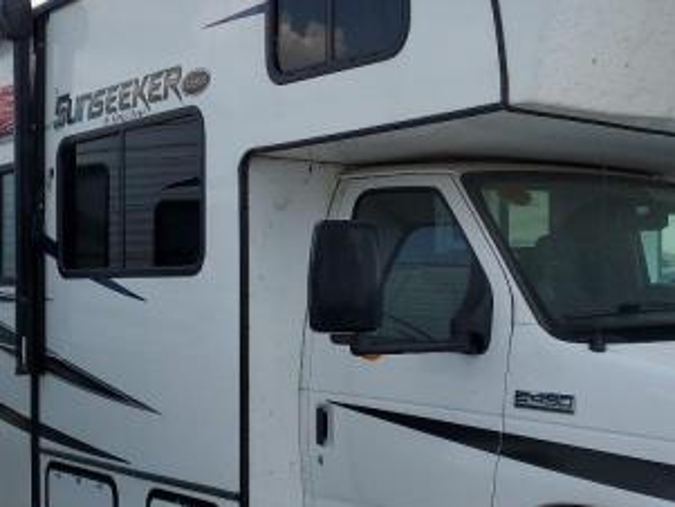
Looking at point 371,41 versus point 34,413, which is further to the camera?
point 34,413

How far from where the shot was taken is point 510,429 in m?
3.89

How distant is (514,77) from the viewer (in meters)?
3.60

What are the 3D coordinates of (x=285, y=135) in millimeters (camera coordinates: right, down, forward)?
(-196, -456, 4606)

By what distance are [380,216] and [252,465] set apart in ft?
3.73

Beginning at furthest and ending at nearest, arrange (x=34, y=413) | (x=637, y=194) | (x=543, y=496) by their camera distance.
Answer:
(x=34, y=413) → (x=637, y=194) → (x=543, y=496)

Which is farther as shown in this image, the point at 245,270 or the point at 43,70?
the point at 43,70

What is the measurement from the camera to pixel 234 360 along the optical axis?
15.8 ft

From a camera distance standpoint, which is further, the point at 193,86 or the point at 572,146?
the point at 193,86

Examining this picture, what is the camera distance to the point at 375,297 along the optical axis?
399 centimetres

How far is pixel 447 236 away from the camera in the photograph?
14.1ft

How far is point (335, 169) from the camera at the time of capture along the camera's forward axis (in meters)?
4.96

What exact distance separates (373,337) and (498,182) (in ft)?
2.47

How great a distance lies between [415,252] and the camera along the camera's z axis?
4.42m

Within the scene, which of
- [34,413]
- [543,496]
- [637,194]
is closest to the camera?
[543,496]

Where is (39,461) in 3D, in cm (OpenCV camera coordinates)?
(-155, 109, 625)

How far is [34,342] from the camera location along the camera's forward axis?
6.21 metres

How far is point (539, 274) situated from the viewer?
405 cm

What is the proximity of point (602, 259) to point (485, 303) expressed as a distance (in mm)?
536

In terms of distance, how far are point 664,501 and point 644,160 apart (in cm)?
172

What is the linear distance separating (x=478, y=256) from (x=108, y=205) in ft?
7.66

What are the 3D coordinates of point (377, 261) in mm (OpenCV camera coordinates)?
(147, 29, 4222)

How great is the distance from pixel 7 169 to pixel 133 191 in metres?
1.39
